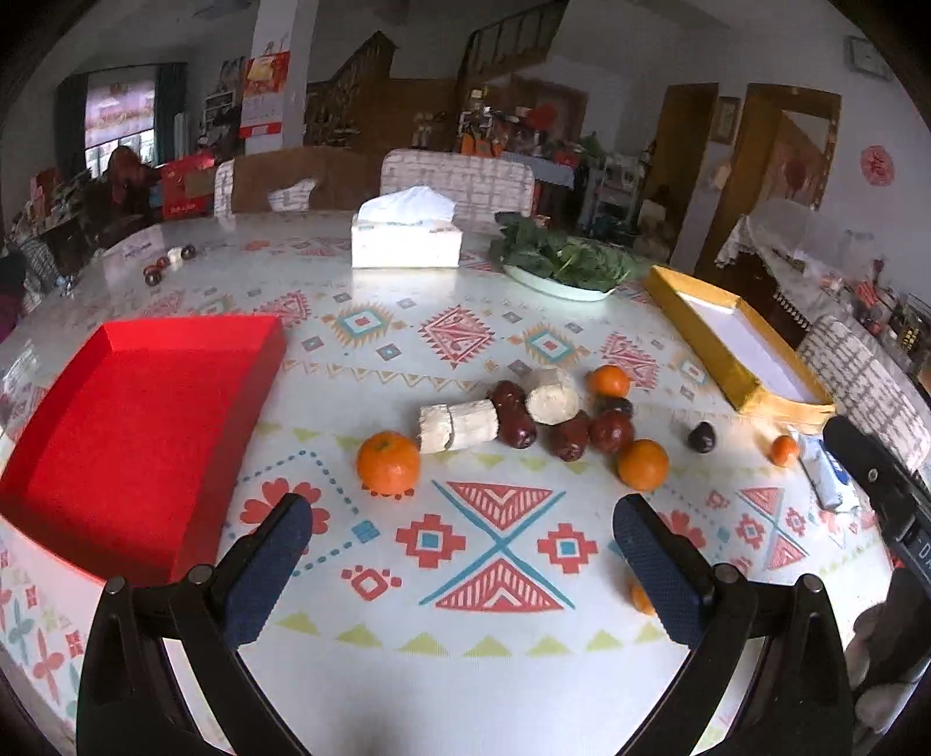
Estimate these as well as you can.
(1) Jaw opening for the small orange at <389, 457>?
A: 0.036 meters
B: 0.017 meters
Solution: A
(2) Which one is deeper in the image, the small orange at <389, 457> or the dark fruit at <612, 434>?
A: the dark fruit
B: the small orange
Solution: A
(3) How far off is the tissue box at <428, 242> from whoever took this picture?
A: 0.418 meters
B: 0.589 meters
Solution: A
